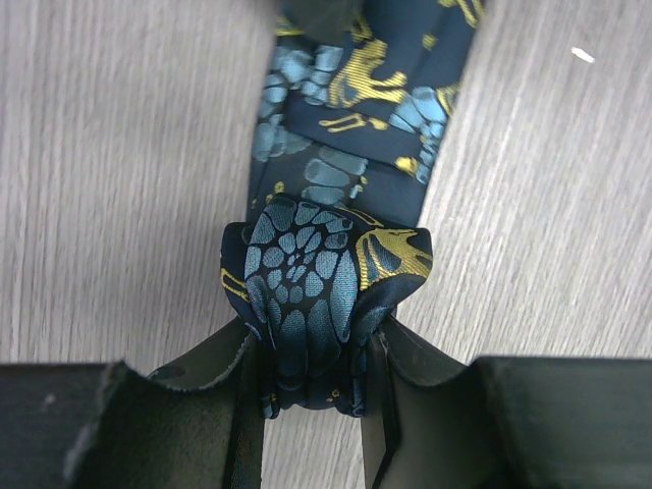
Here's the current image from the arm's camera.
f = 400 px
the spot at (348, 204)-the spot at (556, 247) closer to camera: The spot at (348, 204)
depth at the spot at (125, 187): 14.3 cm
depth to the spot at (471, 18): 13.7 cm
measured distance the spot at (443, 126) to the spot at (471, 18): 3.7 cm
